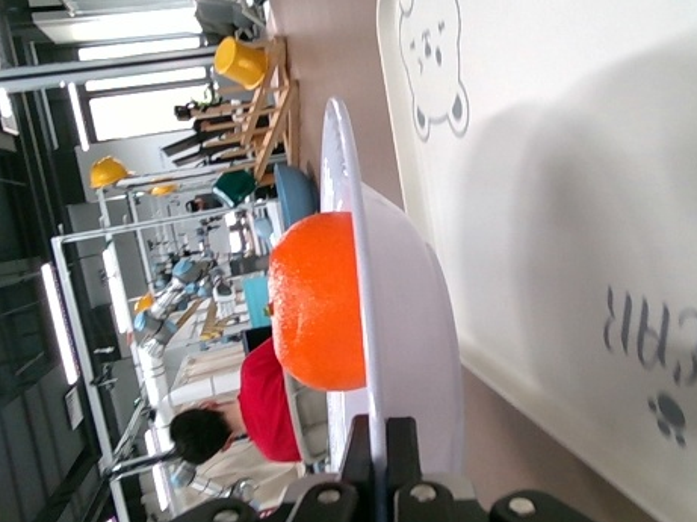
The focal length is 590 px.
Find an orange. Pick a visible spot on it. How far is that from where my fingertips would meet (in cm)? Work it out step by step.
Where the fingertips would meet: pixel (388, 445), depth ≈ 16.4 cm
Orange: pixel (318, 329), depth ≈ 19.6 cm
Ahead = object depth - fingertip depth = 19.6 - 16.4 = 3.2 cm
Right of the fingertips ≈ -2.6 cm
Down from the fingertips ≈ -2.7 cm
Distance = √(ahead² + right² + down²) = √(3.2² + (-2.6)² + (-2.7)²) = 4.9 cm
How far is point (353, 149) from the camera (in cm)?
19.1
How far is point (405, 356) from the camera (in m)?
0.167
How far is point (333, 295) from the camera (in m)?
0.194
